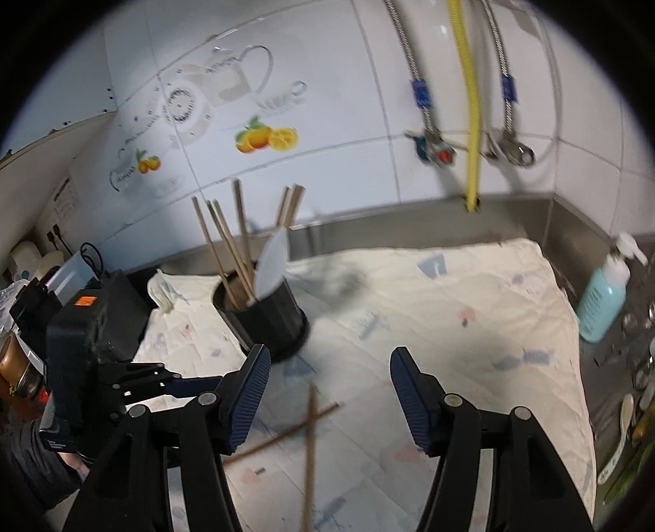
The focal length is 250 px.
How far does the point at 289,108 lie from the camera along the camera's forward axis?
0.299m

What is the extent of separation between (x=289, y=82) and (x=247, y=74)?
0.220 ft

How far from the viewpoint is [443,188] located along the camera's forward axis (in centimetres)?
35.7

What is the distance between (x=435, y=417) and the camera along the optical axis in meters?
0.067

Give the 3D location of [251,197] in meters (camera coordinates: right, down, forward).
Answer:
(-0.131, -0.144, 0.396)

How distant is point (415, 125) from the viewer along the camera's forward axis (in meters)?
0.299

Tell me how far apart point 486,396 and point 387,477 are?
0.139m

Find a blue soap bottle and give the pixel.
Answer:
(604,298)

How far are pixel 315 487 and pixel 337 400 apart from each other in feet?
0.360

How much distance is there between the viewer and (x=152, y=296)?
45.9cm

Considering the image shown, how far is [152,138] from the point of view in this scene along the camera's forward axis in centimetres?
31.6

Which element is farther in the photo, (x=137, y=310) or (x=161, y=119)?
(x=137, y=310)

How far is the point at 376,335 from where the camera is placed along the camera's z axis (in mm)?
333

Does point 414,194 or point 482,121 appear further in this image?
point 414,194

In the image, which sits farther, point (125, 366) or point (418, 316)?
point (418, 316)

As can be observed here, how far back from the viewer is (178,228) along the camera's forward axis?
0.442 meters

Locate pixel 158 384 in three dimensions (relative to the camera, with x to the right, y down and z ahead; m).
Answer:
(-0.152, 0.091, 0.173)

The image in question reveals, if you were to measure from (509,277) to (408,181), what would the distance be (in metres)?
0.224
